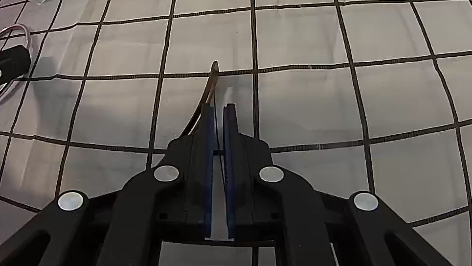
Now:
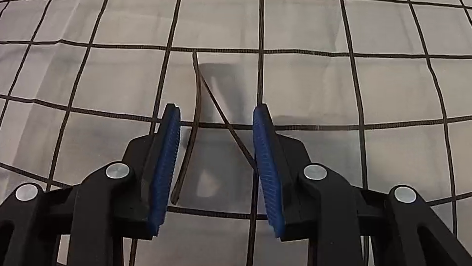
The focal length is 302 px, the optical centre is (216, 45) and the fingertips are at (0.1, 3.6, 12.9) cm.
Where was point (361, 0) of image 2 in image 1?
[359, 4]
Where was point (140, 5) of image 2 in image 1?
[131, 33]
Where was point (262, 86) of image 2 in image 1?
[258, 108]
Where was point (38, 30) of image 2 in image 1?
[36, 66]
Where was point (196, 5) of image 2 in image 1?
[186, 28]
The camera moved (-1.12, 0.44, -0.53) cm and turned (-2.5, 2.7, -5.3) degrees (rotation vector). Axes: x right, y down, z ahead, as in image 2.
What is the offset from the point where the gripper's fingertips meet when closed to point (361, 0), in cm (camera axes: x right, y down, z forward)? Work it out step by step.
In image 1: (359, 4)
Lens distortion: too large to triangulate
Depth by eye: about 16.2 cm
Right of the camera: about 8.6 cm
Down from the camera: about -2.7 cm
From the fingertips = (right, down, depth) - fingertips = (8.6, -2.7, 16.2) - (0.1, 3.6, 12.9) = (8.5, -6.3, 3.3) cm
Would the fingertips close on that exact spot? no
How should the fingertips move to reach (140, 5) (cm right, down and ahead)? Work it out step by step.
In image 1: (131, 33)
Lens distortion: small
Corrected for the turn = (131, 33) rotated by (2.5, -2.7, 5.3) degrees = (117, 11)
Shift in x = 117 - 140 = -23 px
Pixels from centre = 117 - 216 = -99 px
Depth = (focal length * move right - pixels from centre * move ahead) / shift = (302 * (-1.12) - (-99) * (-0.53)) / (-23) = (-338.24 - 52.47) / (-23) = -390.71 / (-23) = 17.0 cm
Right of the camera = (x - centre x) * depth / focal length = (140 - 216) * 17.0 / 302 = -4.3 cm
Down from the camera = (y - centre y) * depth / focal length = (5 - 45) * 17.0 / 302 = -2.3 cm
From the fingertips = (right, down, depth) - fingertips = (-4.3, -2.3, 17.0) - (0.1, 3.6, 12.9) = (-4.4, -5.9, 4.1) cm
Would the fingertips close on that exact spot? no
